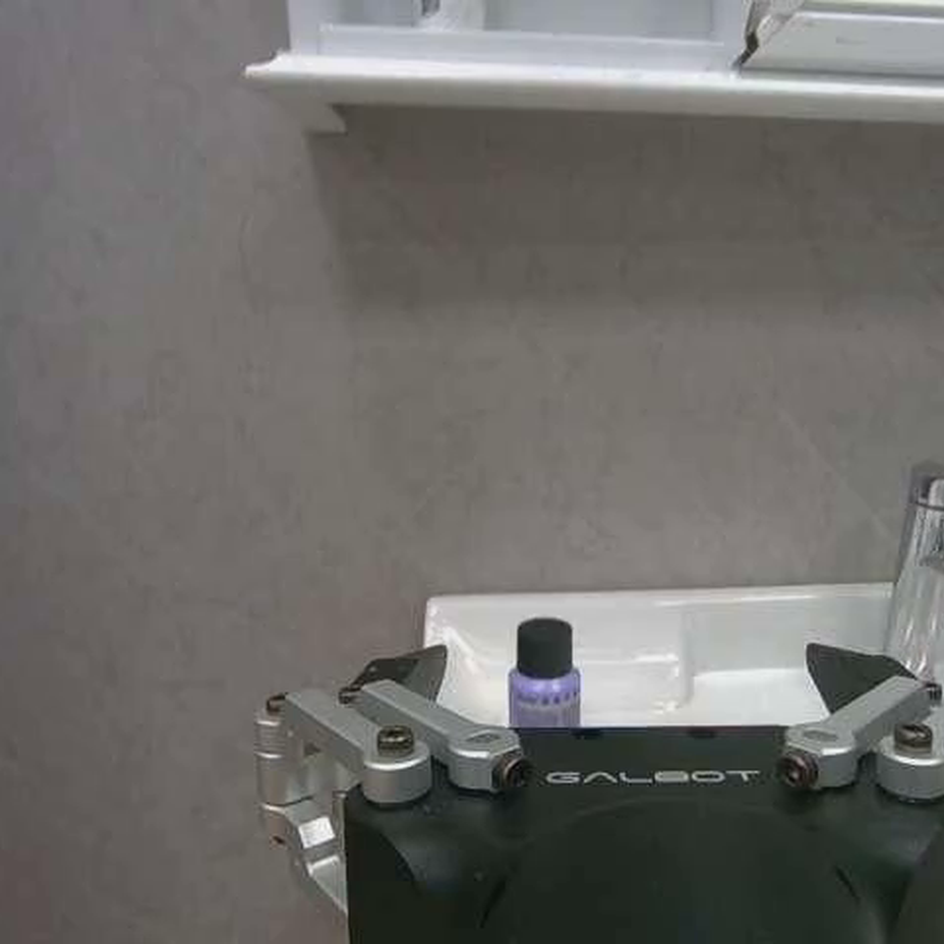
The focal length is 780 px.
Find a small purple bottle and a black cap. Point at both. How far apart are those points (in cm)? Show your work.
Small purple bottle: at (541, 679), depth ≈ 46.2 cm
Black cap: at (541, 638), depth ≈ 46.2 cm
Offset in the image plane ≈ 2.5 cm
Depth offset = 46.2 - 46.2 = 0.0 cm
Distance = √(offset in the image plane² + depth offset²) = √(2.5² + 0.0²) = 2.5 cm
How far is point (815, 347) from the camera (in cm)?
64.2
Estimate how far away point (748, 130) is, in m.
0.595
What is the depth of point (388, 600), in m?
0.661
